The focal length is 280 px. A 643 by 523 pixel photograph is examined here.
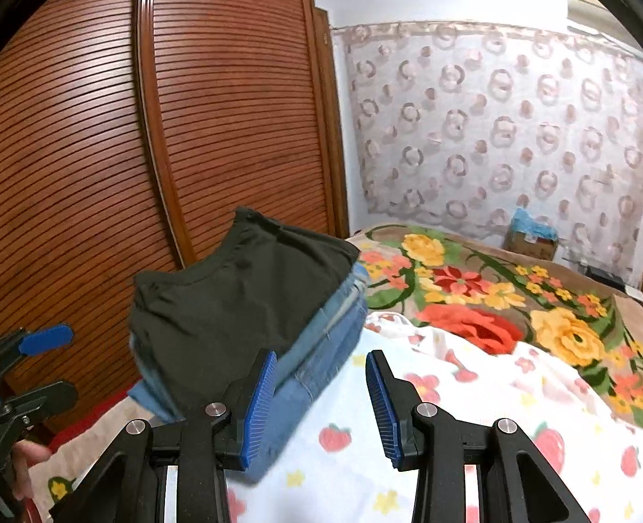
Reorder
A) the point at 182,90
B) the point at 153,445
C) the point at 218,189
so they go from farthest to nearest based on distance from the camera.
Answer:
the point at 218,189
the point at 182,90
the point at 153,445

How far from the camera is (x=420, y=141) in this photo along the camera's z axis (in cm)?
172.9

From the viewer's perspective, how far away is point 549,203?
4.365 feet

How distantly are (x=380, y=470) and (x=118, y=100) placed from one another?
2.708 ft

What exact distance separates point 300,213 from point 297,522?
1014mm

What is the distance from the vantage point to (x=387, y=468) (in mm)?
216

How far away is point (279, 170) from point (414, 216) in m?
1.319

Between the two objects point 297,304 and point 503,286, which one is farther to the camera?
point 503,286

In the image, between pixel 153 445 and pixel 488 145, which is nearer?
pixel 153 445

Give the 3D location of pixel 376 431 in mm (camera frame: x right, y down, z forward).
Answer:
(58, 175, 255)

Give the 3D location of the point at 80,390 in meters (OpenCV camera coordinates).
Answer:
(-0.626, 0.311, 0.481)

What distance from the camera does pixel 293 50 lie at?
857 mm

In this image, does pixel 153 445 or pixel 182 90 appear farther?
pixel 182 90

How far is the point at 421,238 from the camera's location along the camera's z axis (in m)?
1.201

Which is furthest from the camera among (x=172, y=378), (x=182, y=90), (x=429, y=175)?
(x=429, y=175)

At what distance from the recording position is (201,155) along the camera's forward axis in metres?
0.700

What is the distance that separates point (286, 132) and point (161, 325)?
0.884 meters

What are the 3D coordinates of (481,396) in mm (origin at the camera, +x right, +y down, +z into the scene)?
(189, 151, 267)

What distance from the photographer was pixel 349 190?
7.327 ft

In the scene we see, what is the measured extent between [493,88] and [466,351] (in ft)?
5.379

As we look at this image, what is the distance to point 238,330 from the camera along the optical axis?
23.9cm

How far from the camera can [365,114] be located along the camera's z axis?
187.6 cm

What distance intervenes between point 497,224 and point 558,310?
1.049m
